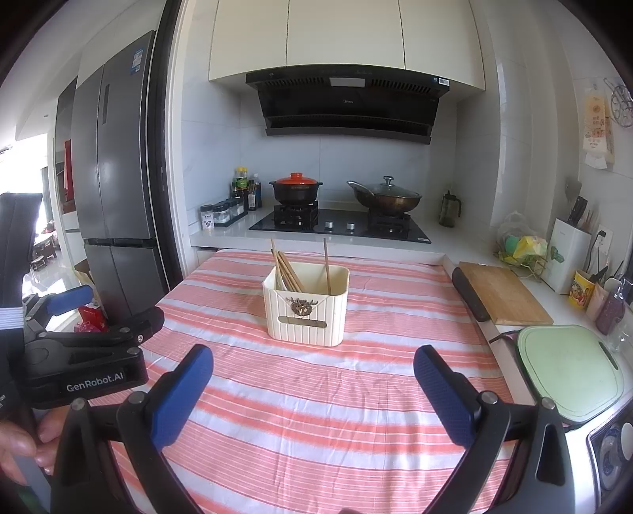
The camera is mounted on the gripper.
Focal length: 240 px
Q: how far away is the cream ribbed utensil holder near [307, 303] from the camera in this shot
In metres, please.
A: Looks like 0.436 metres.
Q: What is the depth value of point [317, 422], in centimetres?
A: The depth is 32.6 centimetres.
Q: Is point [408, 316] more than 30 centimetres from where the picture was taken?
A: yes
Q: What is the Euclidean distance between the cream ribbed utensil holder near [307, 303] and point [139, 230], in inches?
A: roughly 37.7 inches
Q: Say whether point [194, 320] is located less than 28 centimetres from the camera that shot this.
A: no
